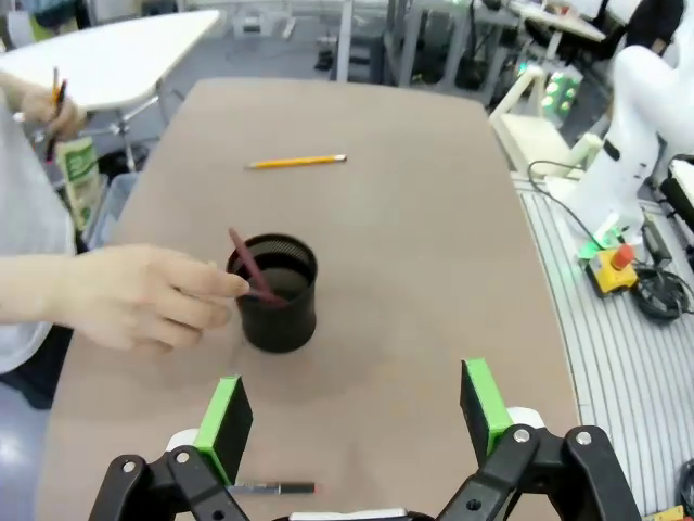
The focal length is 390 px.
is the pink pen @ [252, 268] further away than 18 centimeters from cam

yes

Tell me the distance from the camera to the holder @ [273, 299]. Tell me briefly.

Approximately 35.9 centimeters.

Find the distance between the dark pen @ [272, 490] and the camera. Tell me briefly.

31.9 centimeters, roughly.

Determine whether the spot at [93, 164] is located at a distance greater than 80 centimeters from the camera.

yes

Say the depth of the spot at [325, 480]. Answer in a sentence.

I'd estimate 33.6 centimeters.

Can you estimate how far the pink pen @ [252, 268] is from the holder @ [273, 299]? Tell me briefly.

Best guess: 3.5 centimeters.

Find out if the spot at [463, 323] is farther than 30 centimeters from the camera

yes

What's the depth to the spot at [475, 280]? Tell me briefly.

Depth: 48.5 centimeters.

